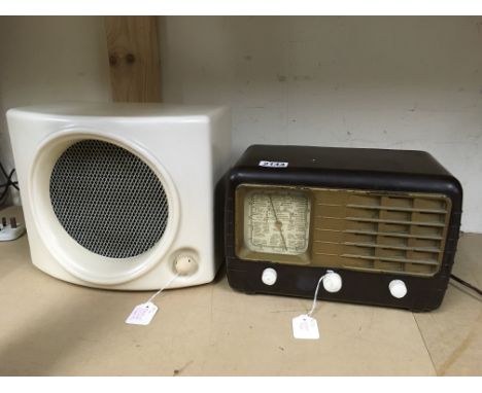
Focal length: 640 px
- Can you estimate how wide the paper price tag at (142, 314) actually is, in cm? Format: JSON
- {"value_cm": 2.8}
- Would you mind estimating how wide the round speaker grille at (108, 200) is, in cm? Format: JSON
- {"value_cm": 17.9}
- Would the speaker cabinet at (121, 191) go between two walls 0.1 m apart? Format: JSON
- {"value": false}
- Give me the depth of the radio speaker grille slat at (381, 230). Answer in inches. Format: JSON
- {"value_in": 32.0}
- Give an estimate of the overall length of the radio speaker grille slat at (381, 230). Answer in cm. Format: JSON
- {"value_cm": 16.8}
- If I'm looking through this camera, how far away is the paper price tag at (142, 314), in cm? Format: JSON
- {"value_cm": 84.9}
